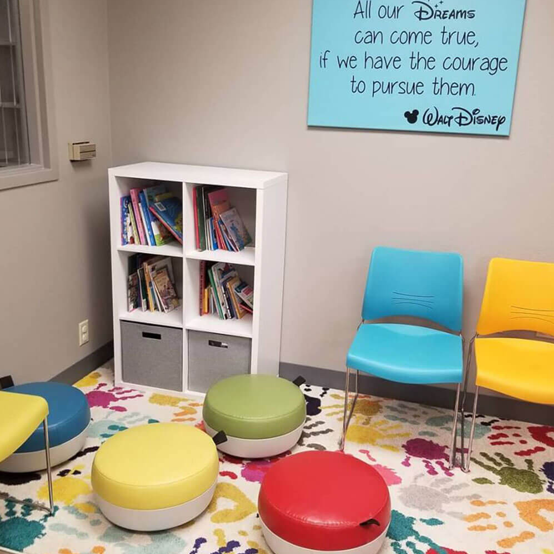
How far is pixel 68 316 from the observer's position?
2.98 metres

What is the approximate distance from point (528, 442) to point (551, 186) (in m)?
1.12

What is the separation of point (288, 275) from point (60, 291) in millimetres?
1103

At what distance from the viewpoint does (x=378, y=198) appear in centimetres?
284

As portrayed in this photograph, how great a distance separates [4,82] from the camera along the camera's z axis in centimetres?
260

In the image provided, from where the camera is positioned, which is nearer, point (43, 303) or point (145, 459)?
point (145, 459)

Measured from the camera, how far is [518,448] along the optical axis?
8.61 ft

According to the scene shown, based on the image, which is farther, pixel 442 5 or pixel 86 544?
pixel 442 5

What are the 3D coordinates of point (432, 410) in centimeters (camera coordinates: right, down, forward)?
(75, 65, 294)

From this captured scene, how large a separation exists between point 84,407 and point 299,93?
1.68 meters

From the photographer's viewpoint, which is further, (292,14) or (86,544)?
(292,14)

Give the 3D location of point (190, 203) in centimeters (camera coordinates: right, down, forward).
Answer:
(-39, -34, 277)

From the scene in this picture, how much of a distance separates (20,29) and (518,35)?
2083 millimetres

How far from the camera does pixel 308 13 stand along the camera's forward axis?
2.72 metres

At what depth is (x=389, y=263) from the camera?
2.77 meters

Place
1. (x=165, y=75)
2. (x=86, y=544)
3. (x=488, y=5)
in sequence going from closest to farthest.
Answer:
1. (x=86, y=544)
2. (x=488, y=5)
3. (x=165, y=75)

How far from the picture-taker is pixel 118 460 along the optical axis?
205 centimetres

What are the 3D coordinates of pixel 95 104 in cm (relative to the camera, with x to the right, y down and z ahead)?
(-90, -86, 302)

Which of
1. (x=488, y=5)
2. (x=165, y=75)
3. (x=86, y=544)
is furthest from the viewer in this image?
(x=165, y=75)

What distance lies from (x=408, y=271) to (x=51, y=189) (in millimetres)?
1662

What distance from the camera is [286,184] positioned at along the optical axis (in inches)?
116

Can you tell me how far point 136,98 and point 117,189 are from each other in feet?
1.83

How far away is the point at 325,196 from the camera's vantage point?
9.56ft
